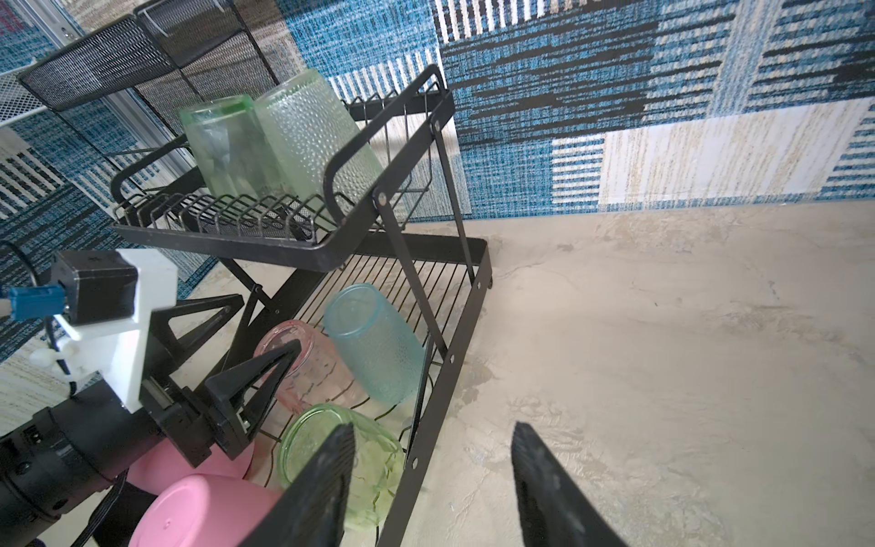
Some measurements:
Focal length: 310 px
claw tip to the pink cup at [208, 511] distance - 8.7 in
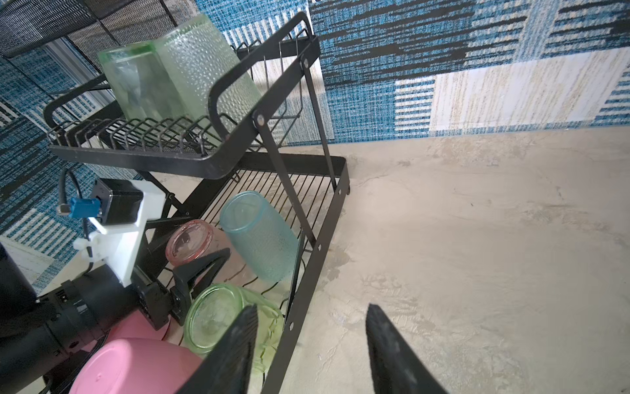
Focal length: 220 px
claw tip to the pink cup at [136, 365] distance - 8.4 in
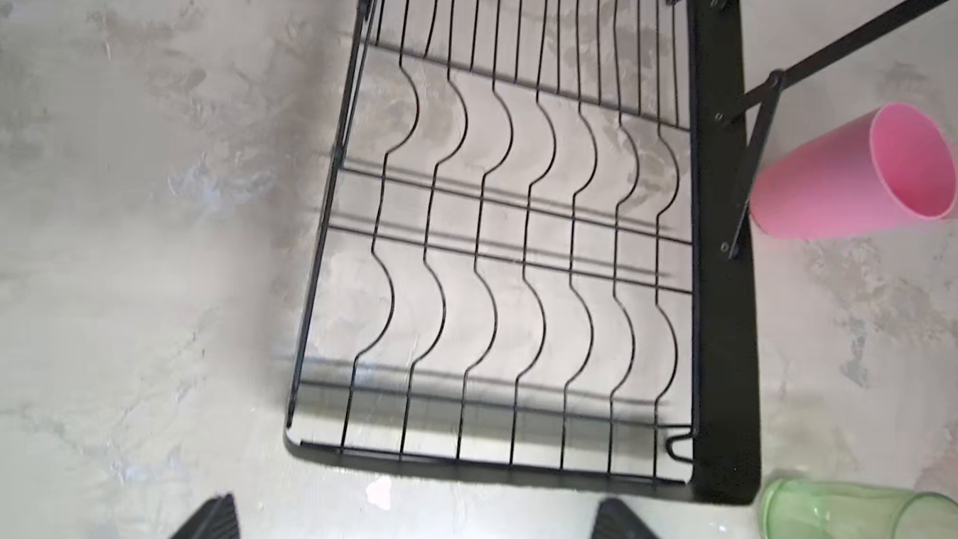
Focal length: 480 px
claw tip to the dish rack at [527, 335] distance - 10.1 in
